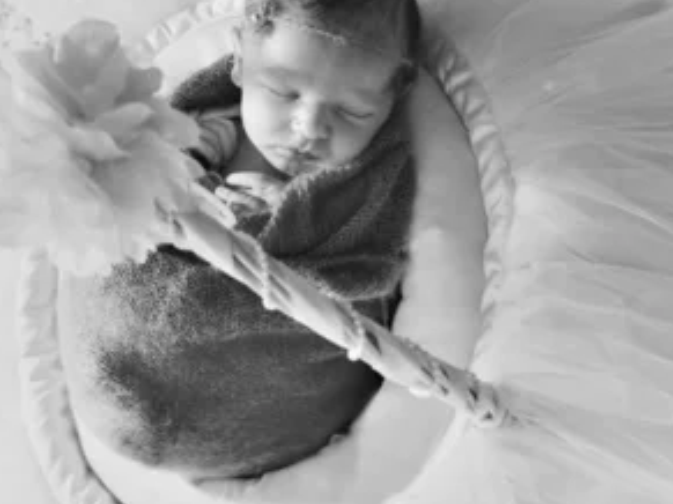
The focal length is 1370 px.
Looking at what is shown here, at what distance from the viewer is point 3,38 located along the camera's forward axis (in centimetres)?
143

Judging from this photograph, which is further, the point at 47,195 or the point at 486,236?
the point at 486,236

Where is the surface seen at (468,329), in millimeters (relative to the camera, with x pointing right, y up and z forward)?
(100, -59, 1038)

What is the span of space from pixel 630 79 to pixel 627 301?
191mm

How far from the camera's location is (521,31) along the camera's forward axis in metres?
1.08

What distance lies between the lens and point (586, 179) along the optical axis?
103cm

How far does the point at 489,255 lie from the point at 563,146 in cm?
10

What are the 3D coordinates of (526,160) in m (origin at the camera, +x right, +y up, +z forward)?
(0.15, 0.07, 1.04)

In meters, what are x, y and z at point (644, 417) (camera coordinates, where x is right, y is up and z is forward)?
(0.23, -0.12, 1.00)

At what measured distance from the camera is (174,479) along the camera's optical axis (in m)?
1.10

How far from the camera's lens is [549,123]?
1.05 m

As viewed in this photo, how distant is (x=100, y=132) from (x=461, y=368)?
0.36 m

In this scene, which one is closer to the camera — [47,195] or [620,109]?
[47,195]

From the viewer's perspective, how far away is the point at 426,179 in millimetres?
1063

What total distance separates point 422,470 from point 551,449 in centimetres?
11

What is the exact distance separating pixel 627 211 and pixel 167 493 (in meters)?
0.43

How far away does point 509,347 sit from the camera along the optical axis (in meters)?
1.00

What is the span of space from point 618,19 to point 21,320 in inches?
22.1

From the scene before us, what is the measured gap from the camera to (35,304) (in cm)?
118

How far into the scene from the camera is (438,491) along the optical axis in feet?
3.39

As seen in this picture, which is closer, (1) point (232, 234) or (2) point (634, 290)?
(1) point (232, 234)
